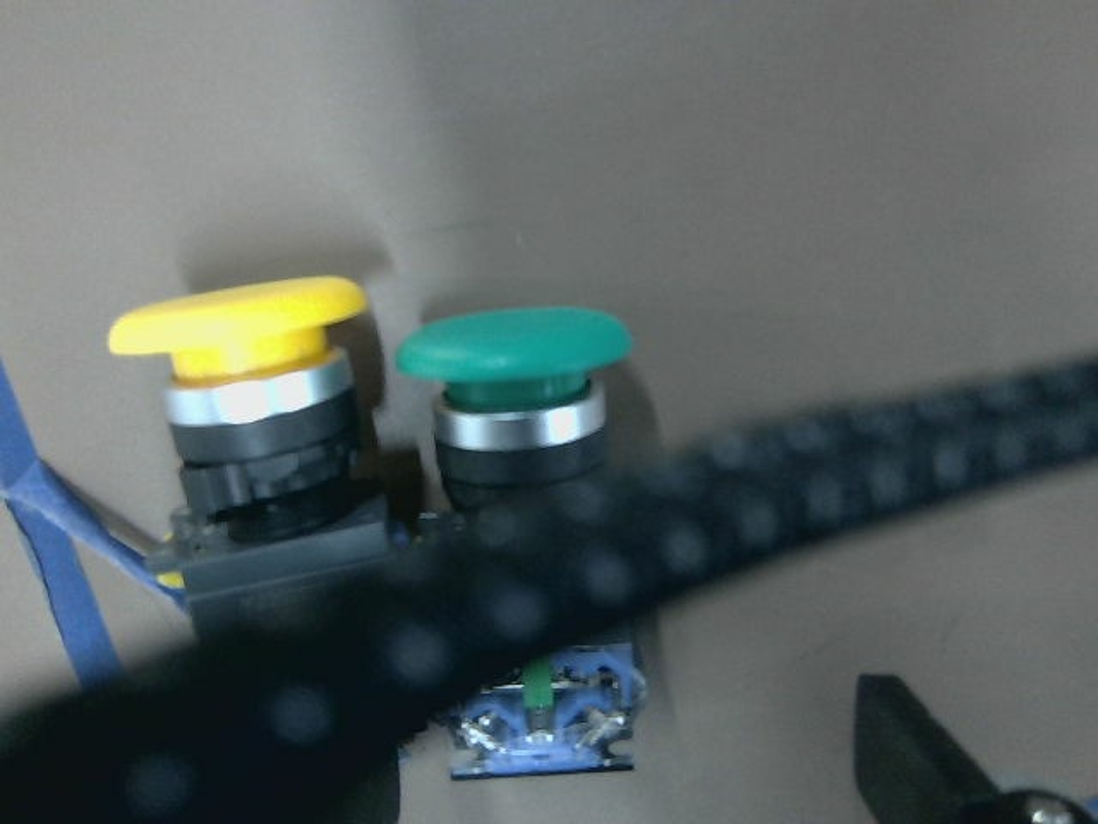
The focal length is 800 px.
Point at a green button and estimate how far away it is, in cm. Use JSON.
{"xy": [508, 359], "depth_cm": 12.5}
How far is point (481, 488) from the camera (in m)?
0.130
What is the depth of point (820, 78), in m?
0.143
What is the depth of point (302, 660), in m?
0.125
